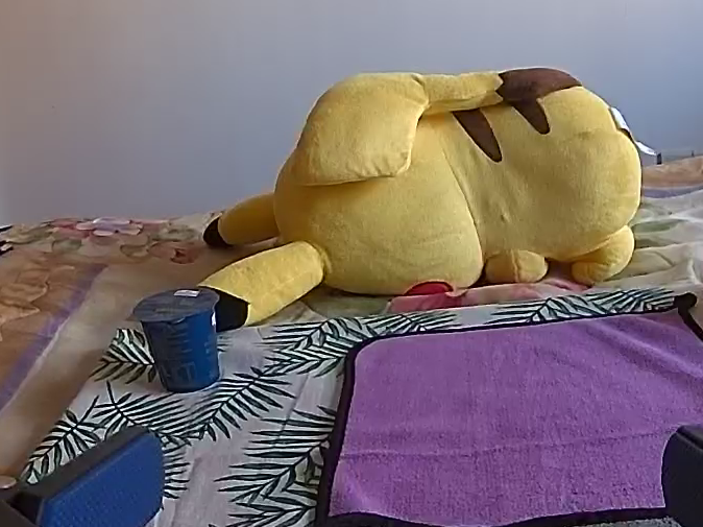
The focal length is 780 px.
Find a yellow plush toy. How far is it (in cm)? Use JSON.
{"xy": [408, 177], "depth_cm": 75.6}
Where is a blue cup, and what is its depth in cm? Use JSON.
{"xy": [176, 319], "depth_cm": 56.2}
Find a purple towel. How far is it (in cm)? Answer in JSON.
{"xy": [483, 436], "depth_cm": 48.5}
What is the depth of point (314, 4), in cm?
170.7
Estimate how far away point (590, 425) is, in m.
0.484
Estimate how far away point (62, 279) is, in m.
0.823
